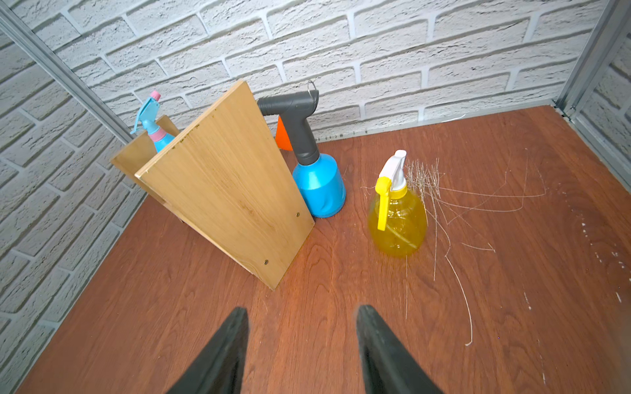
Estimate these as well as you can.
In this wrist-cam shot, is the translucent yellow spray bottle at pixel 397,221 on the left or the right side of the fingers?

Right.

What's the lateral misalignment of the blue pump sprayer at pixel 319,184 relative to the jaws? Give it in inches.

0.9 inches to the right.

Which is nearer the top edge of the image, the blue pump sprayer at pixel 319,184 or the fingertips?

The blue pump sprayer at pixel 319,184.

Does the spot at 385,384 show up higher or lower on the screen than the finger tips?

Lower.

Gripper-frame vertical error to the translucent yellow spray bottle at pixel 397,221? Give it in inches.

3.6 inches down.

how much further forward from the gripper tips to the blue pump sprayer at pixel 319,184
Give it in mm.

About 307 millimeters.

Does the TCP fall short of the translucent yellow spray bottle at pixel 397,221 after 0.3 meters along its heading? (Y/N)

N.

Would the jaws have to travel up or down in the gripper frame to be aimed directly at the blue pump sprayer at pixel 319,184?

Down.

